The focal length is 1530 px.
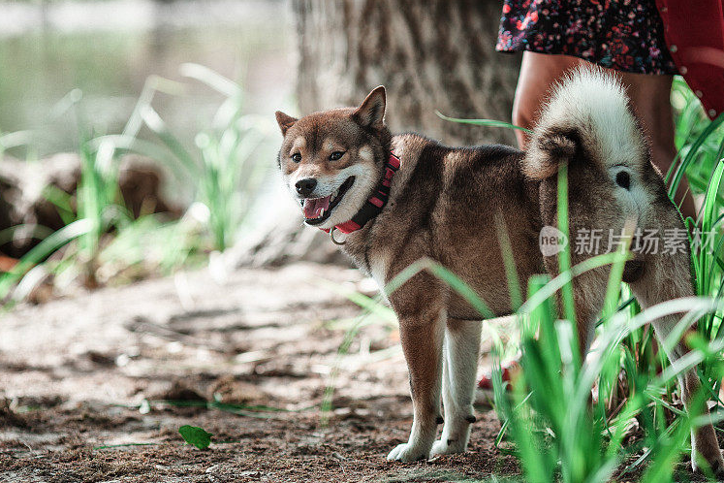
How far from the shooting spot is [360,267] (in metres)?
5.08

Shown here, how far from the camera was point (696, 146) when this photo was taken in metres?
4.28

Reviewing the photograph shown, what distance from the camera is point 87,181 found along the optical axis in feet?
31.4

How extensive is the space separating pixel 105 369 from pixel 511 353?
2.28 m

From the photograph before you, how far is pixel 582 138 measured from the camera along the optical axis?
411cm

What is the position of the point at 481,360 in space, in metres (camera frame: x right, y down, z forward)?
(0.55, 0.55, 7.07)

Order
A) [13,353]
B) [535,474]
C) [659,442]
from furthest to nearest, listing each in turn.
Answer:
1. [13,353]
2. [659,442]
3. [535,474]

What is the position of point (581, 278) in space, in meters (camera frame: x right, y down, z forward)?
(0.59, 0.10, 4.14)

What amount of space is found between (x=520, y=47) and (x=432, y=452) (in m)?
1.41

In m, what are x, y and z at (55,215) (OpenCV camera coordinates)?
(-2.35, -0.20, 11.76)

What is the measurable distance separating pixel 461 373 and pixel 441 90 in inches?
158

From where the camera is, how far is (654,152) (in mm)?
5415

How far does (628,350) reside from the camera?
15.2ft

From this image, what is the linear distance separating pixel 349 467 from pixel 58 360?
3231 millimetres

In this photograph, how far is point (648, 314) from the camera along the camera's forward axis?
2.97m

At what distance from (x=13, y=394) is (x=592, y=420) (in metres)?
3.27

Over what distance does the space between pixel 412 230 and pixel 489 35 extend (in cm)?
432

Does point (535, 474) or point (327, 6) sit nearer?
point (535, 474)

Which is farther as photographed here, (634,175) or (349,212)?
(349,212)

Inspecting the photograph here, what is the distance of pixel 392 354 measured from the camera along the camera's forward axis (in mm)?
6890

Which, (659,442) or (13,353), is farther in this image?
(13,353)

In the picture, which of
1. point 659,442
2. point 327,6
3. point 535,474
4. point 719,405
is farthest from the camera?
point 327,6

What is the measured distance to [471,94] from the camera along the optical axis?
8.85 meters
